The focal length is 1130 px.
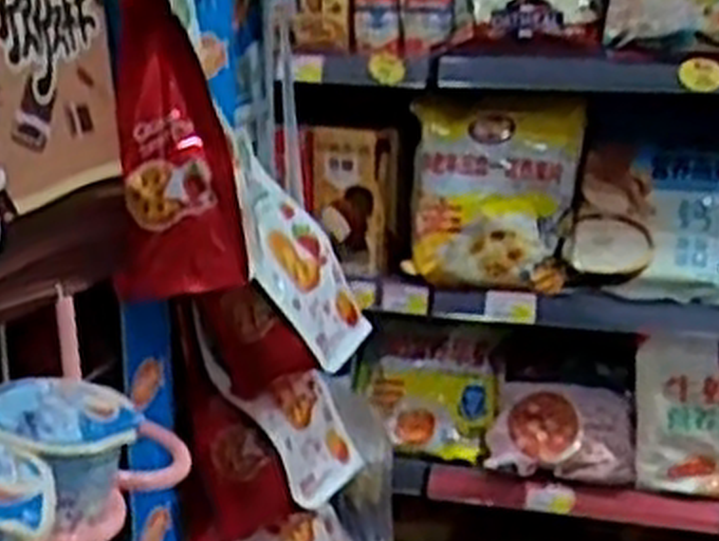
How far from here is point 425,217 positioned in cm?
168.2

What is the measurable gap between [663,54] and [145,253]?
1.103m

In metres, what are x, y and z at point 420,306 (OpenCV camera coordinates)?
(0.094, 0.055, 1.729)

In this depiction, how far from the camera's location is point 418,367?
1853 mm

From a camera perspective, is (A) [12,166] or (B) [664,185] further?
(B) [664,185]

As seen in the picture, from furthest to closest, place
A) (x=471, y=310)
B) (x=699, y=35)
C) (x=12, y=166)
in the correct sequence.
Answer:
(x=471, y=310) → (x=699, y=35) → (x=12, y=166)

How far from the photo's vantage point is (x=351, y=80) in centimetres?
166.5

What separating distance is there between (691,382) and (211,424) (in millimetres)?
1093

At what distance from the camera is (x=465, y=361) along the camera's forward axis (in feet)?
5.898

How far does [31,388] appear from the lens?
19.33 inches

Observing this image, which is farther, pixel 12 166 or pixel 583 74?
pixel 583 74

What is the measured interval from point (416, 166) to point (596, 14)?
351mm

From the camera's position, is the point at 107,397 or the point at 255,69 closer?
the point at 107,397

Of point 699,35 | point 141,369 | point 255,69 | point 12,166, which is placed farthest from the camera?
point 699,35

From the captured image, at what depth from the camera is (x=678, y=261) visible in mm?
1592

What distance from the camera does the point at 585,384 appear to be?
1758mm

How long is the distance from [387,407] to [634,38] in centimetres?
70.4

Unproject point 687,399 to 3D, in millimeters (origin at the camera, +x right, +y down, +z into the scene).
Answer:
(482, 190, 1621)

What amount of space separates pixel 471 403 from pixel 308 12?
0.646m

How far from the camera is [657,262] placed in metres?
1.605

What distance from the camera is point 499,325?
1.766 m

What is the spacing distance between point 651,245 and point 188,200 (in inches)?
45.48

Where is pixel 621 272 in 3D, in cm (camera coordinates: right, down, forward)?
(38.3, 0.3, 162.3)
